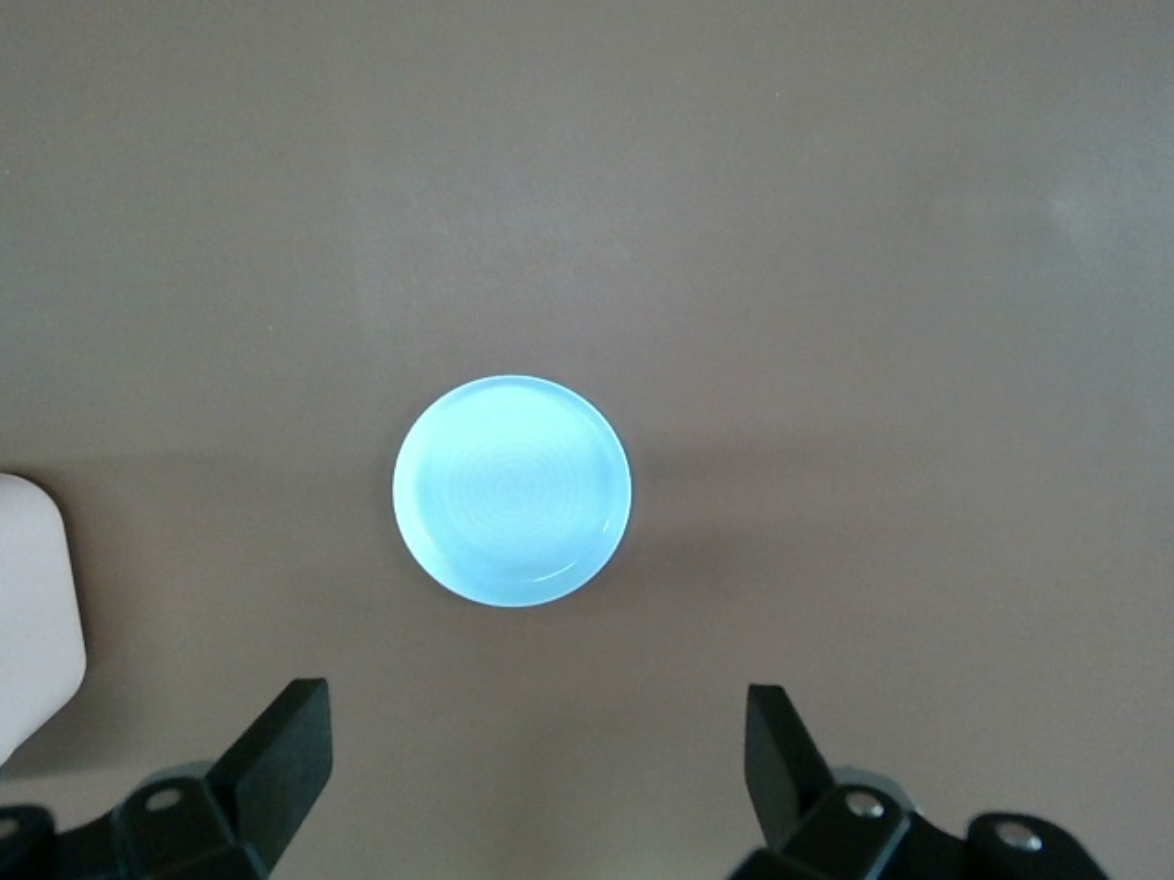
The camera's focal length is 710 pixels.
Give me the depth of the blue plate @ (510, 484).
It's roughly 56.8 cm from the lens.
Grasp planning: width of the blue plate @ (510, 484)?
18.4 cm, roughly.
